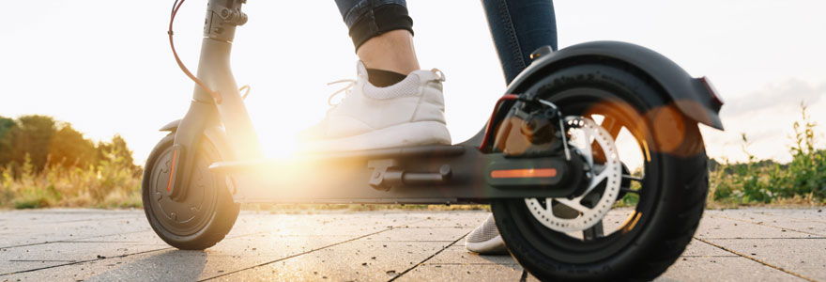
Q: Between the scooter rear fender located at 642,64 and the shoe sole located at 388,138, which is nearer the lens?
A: The scooter rear fender is in front.
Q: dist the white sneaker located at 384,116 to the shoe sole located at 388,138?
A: The distance is about 3.8cm.
